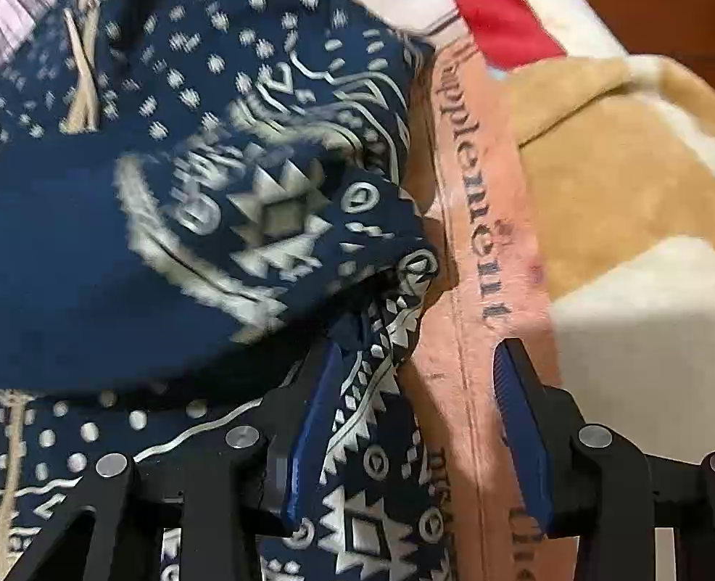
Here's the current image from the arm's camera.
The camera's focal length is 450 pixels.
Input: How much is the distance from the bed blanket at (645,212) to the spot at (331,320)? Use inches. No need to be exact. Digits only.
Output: 5
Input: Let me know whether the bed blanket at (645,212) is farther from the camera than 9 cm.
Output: Yep
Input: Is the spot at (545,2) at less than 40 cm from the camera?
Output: Yep
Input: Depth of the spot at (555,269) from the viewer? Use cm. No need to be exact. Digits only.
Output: 14
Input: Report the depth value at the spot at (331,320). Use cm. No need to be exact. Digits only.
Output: 15
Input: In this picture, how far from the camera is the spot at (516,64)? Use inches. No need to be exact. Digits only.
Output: 9
